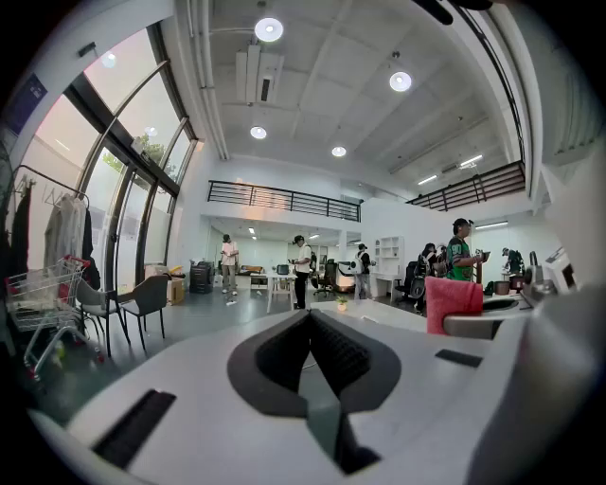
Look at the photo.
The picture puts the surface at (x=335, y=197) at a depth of 16.9 feet.
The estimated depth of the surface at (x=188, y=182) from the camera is 9.7 feet.
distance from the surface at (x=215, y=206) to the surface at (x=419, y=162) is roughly 24.7 feet
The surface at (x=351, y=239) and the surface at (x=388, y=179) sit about 10.6 feet from each other.
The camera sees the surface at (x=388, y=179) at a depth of 18.2 feet.
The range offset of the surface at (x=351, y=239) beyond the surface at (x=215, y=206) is 5.4 feet.
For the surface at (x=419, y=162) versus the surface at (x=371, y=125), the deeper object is the surface at (x=419, y=162).
